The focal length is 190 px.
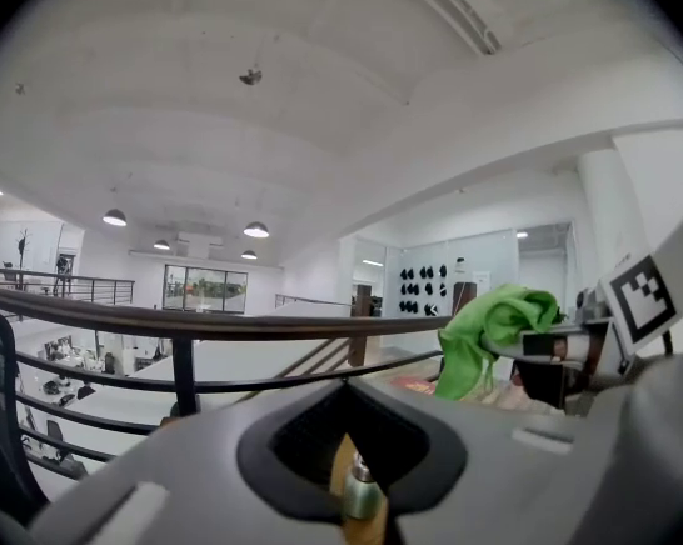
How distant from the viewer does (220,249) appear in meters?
5.190

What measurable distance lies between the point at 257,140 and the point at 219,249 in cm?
372.9

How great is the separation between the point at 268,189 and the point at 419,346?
4.727m

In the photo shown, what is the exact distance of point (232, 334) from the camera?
50.4 centimetres

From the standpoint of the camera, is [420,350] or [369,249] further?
[369,249]

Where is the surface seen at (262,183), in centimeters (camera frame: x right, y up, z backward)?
(-169.8, 195.5, -370.8)

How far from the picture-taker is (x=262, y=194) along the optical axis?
4.077 m

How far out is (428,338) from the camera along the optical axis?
3.403 metres

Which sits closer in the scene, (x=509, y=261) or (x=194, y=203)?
(x=509, y=261)

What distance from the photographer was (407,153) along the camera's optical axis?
6.206ft

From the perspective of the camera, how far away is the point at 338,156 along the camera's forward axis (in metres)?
3.166

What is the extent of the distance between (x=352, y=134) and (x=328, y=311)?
278.8 cm

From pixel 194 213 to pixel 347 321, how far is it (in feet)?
19.196

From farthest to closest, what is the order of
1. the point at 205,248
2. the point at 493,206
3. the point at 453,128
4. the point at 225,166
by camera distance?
1. the point at 205,248
2. the point at 225,166
3. the point at 493,206
4. the point at 453,128

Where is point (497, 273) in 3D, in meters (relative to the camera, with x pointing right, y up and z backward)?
(2.619, 0.033, -2.643)

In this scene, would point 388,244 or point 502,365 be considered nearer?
point 502,365

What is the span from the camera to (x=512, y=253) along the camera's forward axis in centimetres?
246.9

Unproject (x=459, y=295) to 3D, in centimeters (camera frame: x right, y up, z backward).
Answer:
(91.3, -16.7, -130.5)

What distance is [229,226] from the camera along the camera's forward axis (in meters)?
5.097

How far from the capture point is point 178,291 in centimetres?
466.9

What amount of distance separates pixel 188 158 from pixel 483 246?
570.5 centimetres

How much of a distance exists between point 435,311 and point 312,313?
256.9 cm

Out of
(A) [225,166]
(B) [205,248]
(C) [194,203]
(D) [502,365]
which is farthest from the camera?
(B) [205,248]
